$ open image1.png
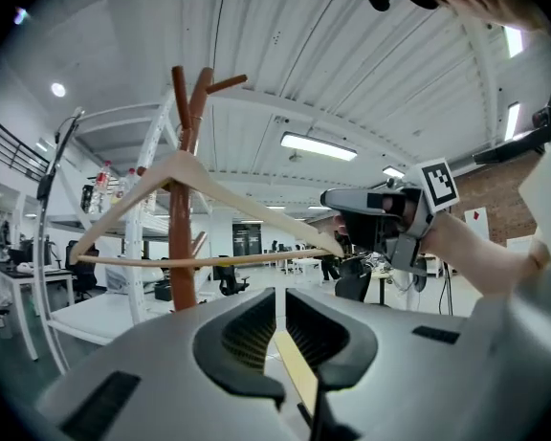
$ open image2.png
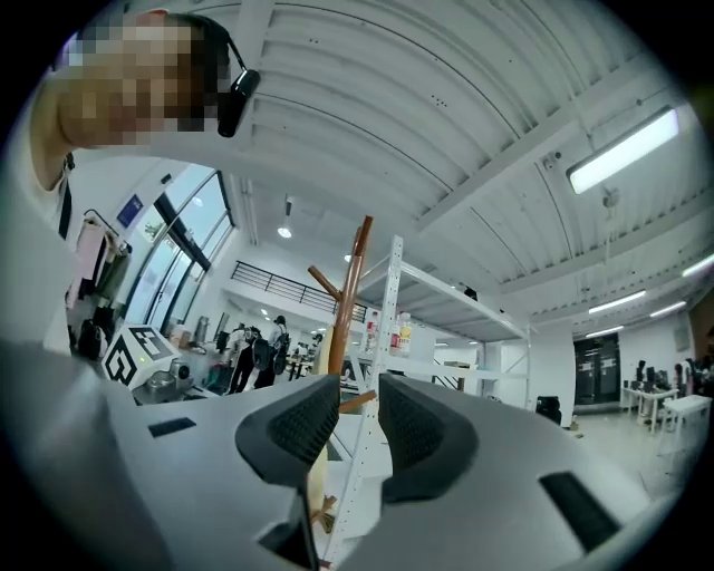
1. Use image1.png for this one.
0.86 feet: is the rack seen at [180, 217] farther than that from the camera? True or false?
False
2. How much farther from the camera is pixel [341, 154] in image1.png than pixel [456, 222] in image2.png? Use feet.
1.2 feet
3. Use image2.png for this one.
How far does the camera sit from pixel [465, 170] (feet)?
~3.5 feet
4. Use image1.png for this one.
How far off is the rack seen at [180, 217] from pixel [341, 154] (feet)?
~7.7 feet
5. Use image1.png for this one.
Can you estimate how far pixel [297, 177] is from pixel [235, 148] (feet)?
~6.0 feet
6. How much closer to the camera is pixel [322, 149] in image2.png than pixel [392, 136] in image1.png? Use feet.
2.4 feet
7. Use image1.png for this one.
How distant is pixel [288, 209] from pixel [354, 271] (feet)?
~12.8 feet
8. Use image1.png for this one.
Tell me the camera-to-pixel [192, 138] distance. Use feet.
~0.7 feet
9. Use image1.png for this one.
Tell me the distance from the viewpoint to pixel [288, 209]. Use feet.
~16.0 feet
